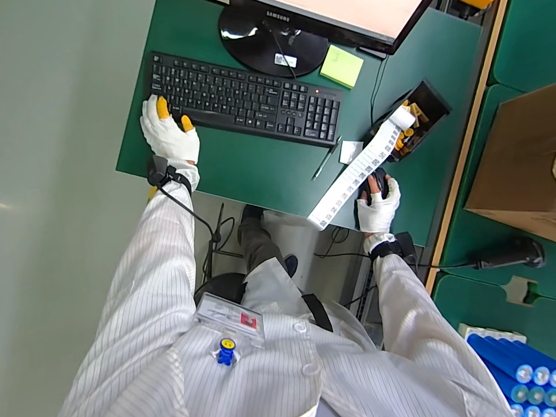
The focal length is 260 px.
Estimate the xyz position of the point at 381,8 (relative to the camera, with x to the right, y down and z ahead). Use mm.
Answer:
(181, -347, 452)

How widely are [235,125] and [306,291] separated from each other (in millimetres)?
912

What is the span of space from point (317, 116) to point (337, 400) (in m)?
0.52

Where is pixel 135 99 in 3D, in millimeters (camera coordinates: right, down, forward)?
(-297, -227, 542)

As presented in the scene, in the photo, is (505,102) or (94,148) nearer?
(505,102)

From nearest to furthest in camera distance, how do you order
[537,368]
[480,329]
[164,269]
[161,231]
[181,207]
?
[164,269] < [161,231] < [181,207] < [537,368] < [480,329]

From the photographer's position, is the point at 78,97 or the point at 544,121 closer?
the point at 544,121

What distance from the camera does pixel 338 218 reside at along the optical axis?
64.1 centimetres

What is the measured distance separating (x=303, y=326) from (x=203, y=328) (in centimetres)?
17.5

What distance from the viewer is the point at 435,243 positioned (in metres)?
0.61

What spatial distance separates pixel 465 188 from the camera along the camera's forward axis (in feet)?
1.90

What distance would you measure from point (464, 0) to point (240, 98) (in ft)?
1.79

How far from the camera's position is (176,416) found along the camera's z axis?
8.06 inches

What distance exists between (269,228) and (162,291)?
92.5 centimetres

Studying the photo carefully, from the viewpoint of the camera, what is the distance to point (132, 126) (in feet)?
1.79

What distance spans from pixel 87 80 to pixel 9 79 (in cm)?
42.4

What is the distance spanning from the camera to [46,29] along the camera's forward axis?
49.86 inches

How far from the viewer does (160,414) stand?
19.8 centimetres

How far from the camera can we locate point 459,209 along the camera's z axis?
1.917ft

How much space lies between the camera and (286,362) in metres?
0.29

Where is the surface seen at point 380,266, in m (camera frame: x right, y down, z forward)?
(0.215, 0.122, 0.544)

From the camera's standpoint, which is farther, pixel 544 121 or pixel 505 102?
pixel 505 102

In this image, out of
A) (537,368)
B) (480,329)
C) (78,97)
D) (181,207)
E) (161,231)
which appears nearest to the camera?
(161,231)
